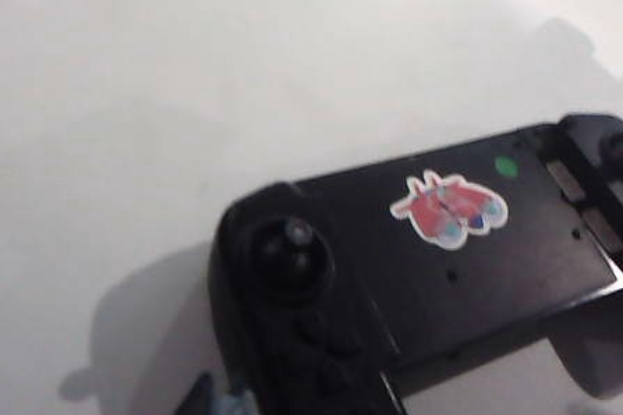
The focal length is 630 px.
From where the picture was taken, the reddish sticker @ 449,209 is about 10.1 in away.
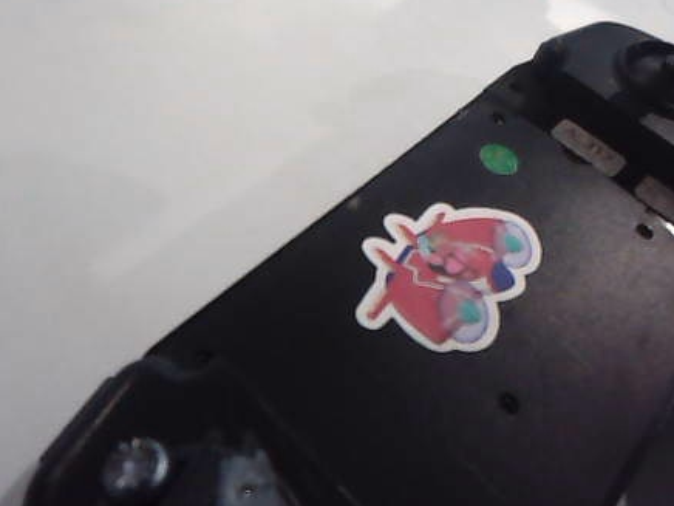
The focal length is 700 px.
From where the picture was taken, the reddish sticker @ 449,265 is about 6.2 in away.
